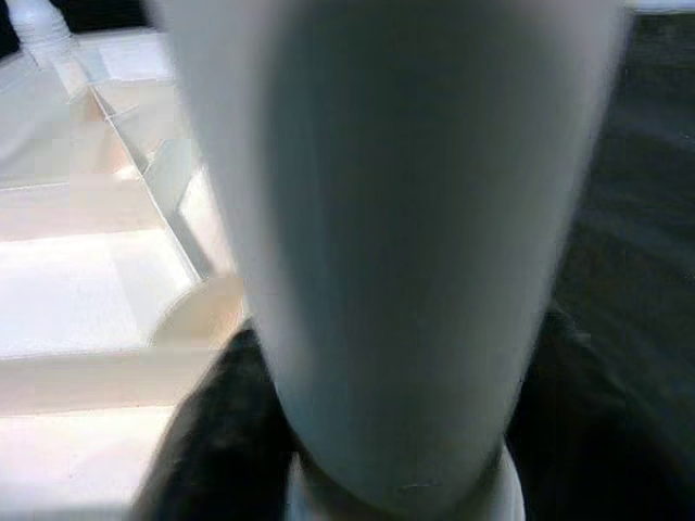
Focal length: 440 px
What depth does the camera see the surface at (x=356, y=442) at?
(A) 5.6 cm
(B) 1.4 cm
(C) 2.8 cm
(A) 5.6 cm
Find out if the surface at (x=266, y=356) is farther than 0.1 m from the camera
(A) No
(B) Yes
(A) No
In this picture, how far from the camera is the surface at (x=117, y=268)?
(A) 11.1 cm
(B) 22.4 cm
(B) 22.4 cm
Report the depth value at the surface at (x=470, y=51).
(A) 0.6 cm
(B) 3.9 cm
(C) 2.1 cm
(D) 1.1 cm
(B) 3.9 cm
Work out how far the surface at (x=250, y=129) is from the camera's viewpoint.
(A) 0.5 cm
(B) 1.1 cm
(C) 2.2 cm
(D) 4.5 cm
(D) 4.5 cm
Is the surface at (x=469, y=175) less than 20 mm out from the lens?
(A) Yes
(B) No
(B) No
